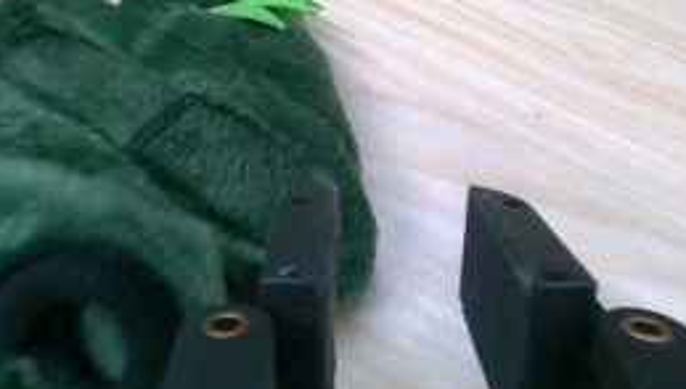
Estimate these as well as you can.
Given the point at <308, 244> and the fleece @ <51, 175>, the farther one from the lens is the fleece @ <51, 175>.
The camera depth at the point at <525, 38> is twenty centimetres.
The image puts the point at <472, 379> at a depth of fifteen centimetres.
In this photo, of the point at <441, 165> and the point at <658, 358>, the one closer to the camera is the point at <658, 358>.
